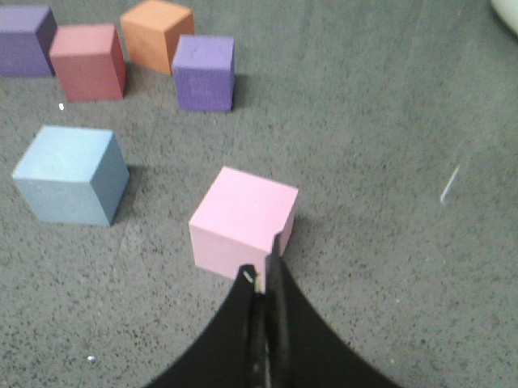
For the pink cube near (245, 208), what's the left/right correction for the gripper (inches)? Use signs: + is right.
-0.5
What distance is the pink cube near (245, 208) from the camera at (inches)?
11.1
